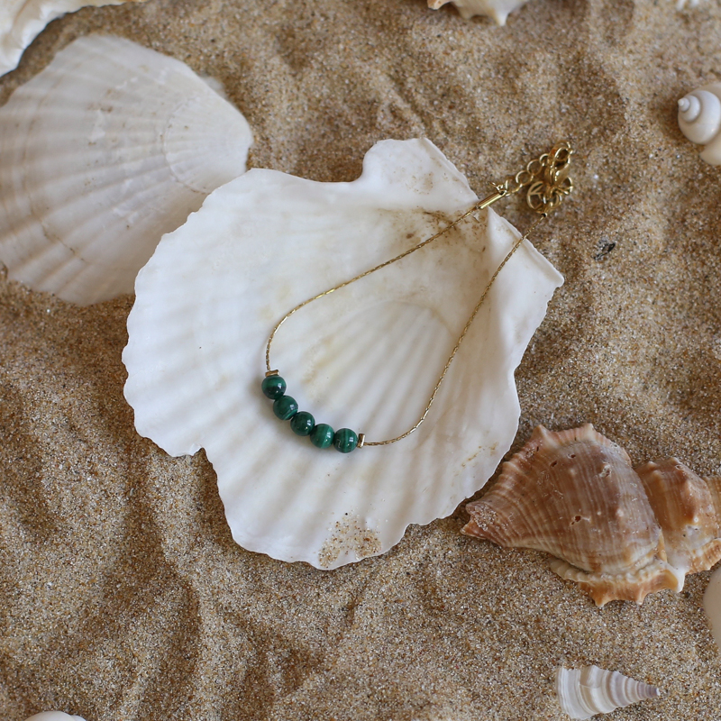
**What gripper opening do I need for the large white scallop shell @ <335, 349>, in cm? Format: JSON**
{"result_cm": 9.9}

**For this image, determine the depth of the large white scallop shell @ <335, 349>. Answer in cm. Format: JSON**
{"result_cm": 24.0}

